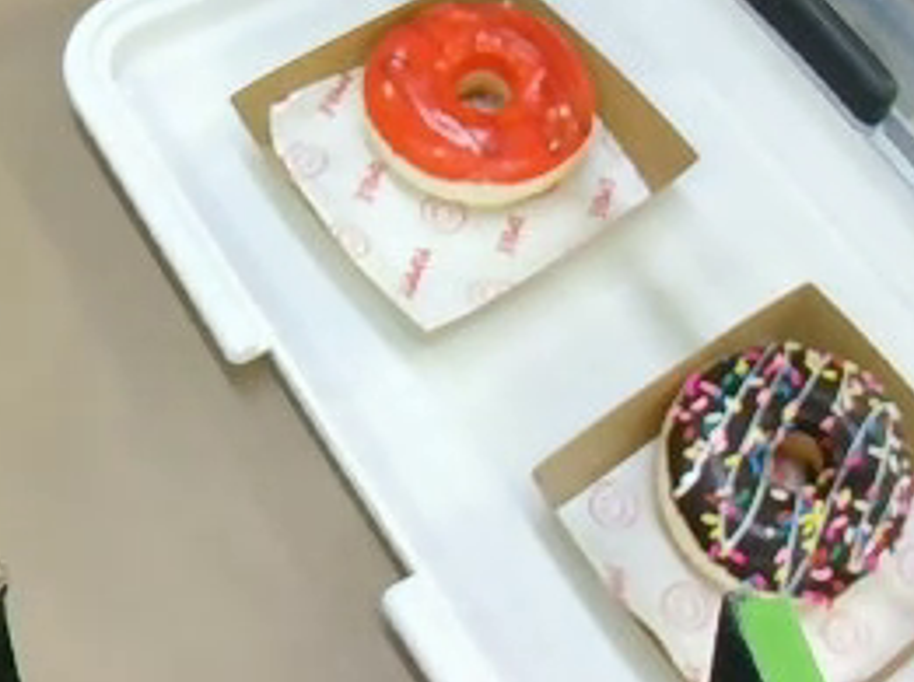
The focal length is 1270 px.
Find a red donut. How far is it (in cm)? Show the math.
Location: (481, 89)
Endpoints: (365, 104), (593, 104)
Size in pixels = 593 − 365 = 228 px
True size ≈ 9.1 cm
Distance from the camera = focal length × true size ÷ size in pixels = 1270 × 9.1 ÷ 228 = 50.7 cm
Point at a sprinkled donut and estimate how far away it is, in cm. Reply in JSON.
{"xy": [793, 484], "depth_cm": 41.4}
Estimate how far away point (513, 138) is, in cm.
48.8
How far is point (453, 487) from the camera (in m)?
0.444
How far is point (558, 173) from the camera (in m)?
0.487
